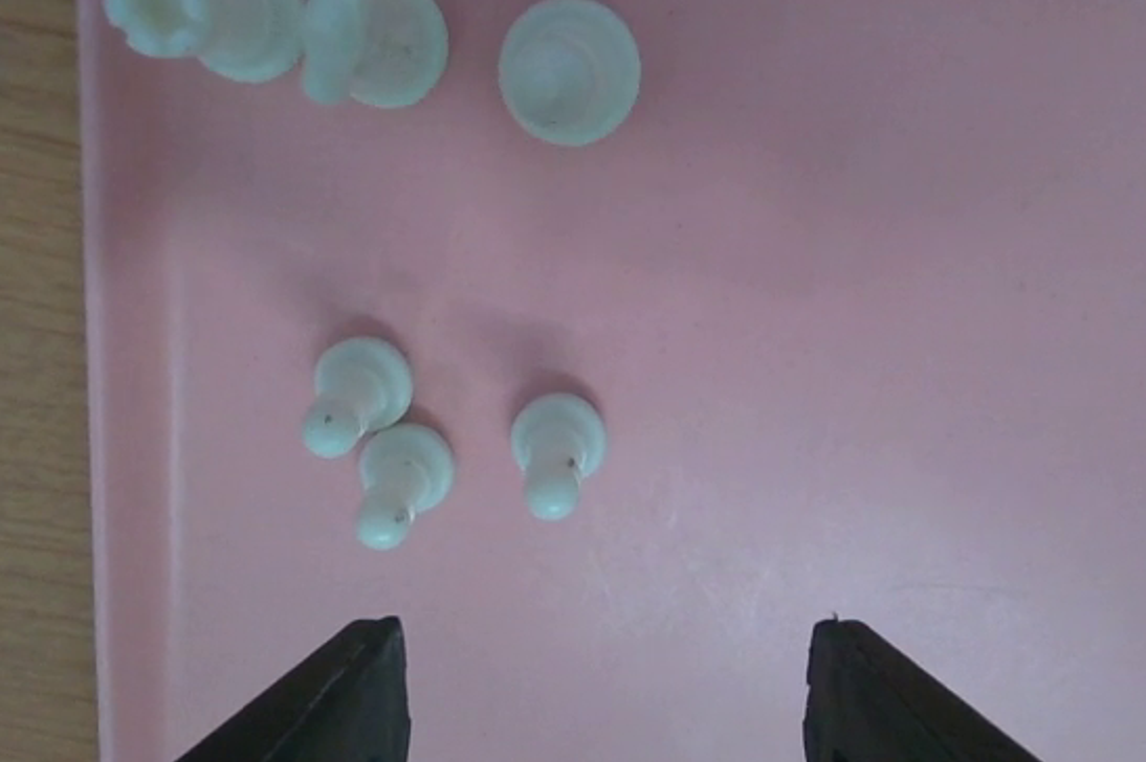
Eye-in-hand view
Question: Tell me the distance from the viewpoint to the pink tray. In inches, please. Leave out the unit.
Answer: 5.1

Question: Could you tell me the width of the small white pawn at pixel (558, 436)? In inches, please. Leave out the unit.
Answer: 0.6

